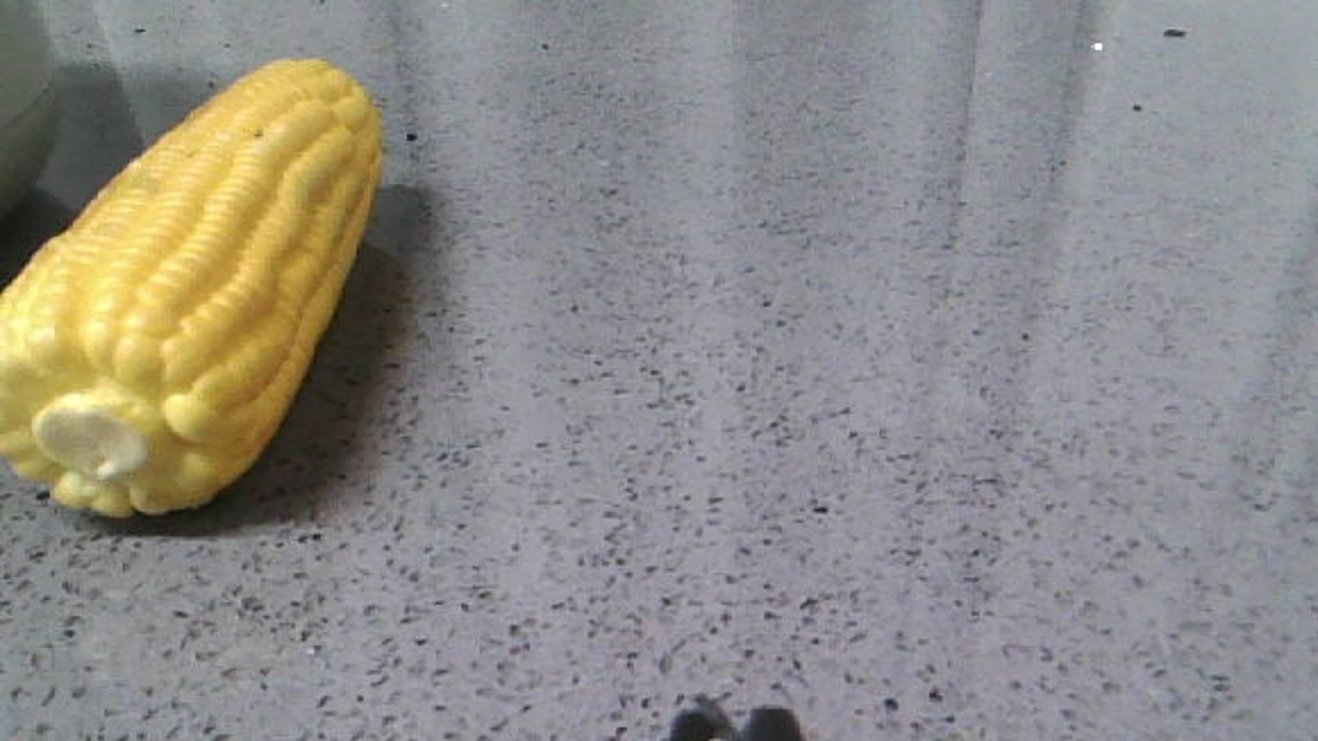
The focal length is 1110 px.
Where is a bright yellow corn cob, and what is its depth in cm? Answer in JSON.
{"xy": [164, 326], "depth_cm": 18.6}
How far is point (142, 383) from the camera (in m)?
0.185
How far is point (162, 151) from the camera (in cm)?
23.1
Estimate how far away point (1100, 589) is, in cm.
19.8
